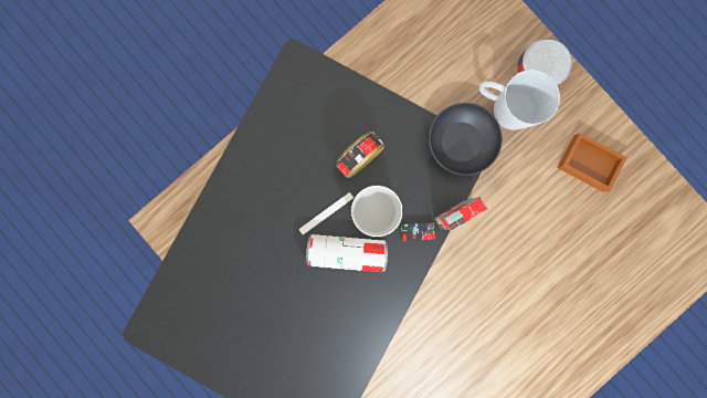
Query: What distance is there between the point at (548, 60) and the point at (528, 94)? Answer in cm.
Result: 6.4 cm
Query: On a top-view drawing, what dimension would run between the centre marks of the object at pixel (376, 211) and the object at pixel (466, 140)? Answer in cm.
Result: 19.7 cm
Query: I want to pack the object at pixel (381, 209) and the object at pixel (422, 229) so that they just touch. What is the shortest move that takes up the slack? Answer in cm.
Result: 1.2 cm
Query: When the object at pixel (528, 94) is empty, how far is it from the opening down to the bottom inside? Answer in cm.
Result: 8.4 cm
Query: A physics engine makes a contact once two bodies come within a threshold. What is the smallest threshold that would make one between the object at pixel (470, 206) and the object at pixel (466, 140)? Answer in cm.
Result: 4.0 cm
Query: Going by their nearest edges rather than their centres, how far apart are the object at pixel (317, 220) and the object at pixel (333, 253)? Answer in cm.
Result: 1.5 cm
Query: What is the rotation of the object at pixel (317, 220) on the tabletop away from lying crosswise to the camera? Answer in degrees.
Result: 36 degrees
